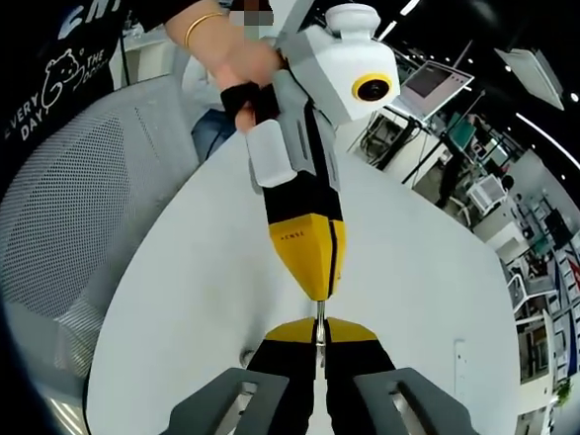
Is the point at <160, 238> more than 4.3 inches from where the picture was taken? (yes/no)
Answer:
yes
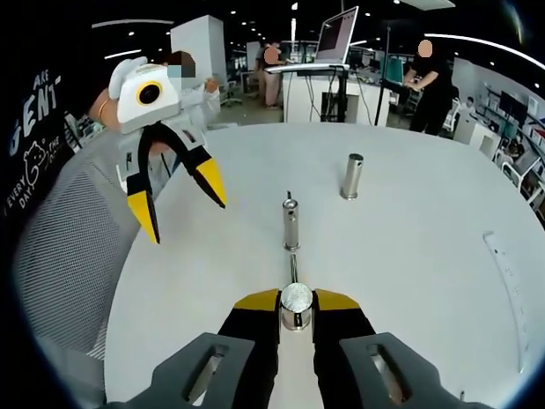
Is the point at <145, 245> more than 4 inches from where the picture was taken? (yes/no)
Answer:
yes
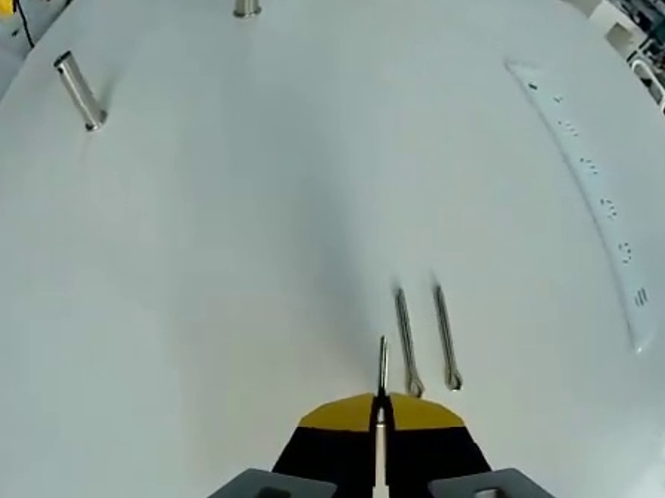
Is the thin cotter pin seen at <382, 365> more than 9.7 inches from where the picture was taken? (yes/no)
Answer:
no
